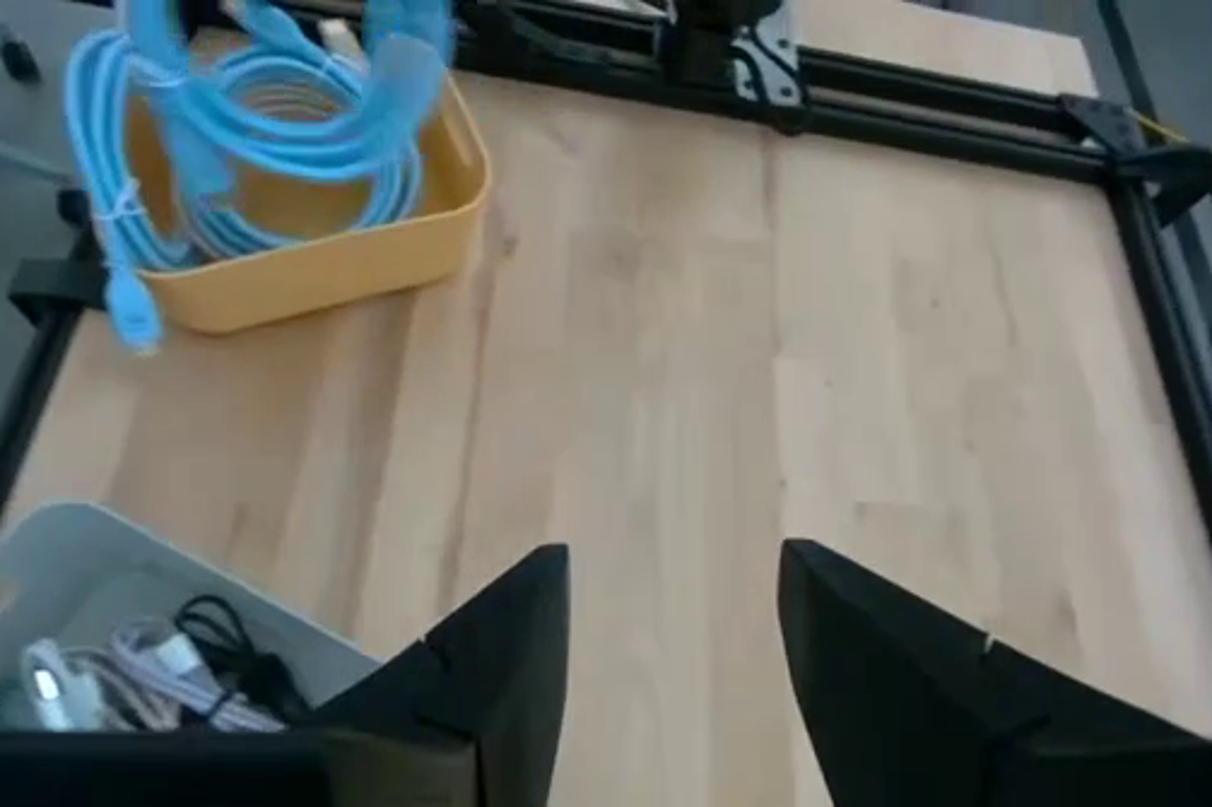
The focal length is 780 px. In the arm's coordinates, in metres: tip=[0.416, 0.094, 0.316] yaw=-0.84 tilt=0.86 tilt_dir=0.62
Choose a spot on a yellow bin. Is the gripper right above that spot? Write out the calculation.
Yellow bin: pixel (340, 251)
Spot straight below the gripper: (533, 772)
Error right in the picture ≈ -0.119 m
Error up in the picture ≈ 0.251 m
Picture right, in the arm's axes = (cos(yaw), sin(yaw)) = (cos(-0.84), sin(-0.84)) = (0.667, -0.745)
Picture up, in the arm's axes = (-sin(yaw), cos(yaw)) = (0.745, 0.667)
Move = error right * picture right + error up * picture up = -0.119 * (0.667, -0.745) + 0.251 * (0.745, 0.667) = (0.108, 0.256) m
New position = tip + move = (0.416, 0.094) + (0.108, 0.256) = (0.524, 0.350) m
Length of the move = sqrt(0.108^2 + 0.256^2) = 0.278 m
Lined up (within 0.02 m)? 0.278 >= 0.02, so no
